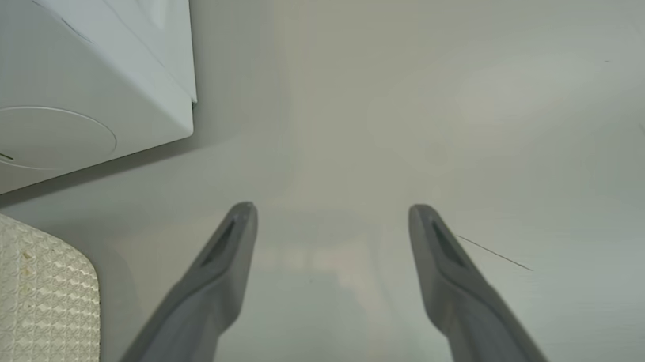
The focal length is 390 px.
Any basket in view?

yes

